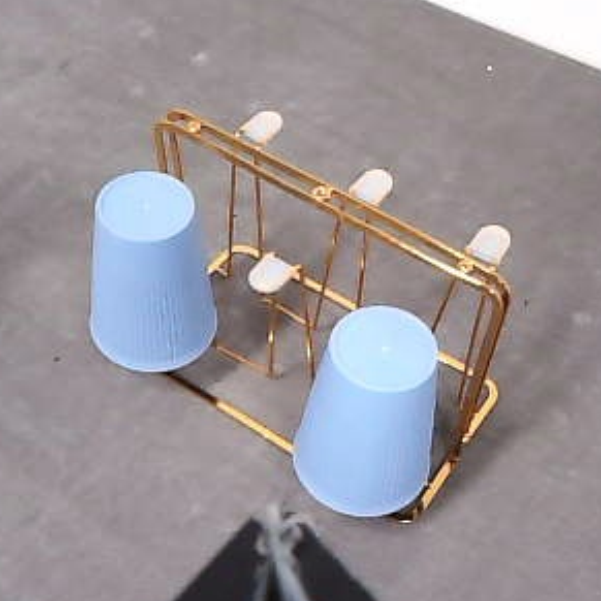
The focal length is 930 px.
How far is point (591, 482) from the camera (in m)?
0.60
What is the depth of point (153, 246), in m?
0.51
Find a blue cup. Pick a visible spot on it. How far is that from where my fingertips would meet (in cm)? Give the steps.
Where the fingertips would meet: at (281, 540), depth ≈ 13.4 cm
Blue cup: at (153, 310), depth ≈ 54.1 cm
Forward = object depth - fingertip depth = 54.1 - 13.4 = 40.7 cm
Right of the fingertips ≈ -7.5 cm
Down from the fingertips ≈ -5.5 cm
Distance = √(forward² + right² + down²) = √(40.7² + (-7.5)² + (-5.5)²) = 41.7 cm
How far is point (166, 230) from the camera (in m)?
0.51
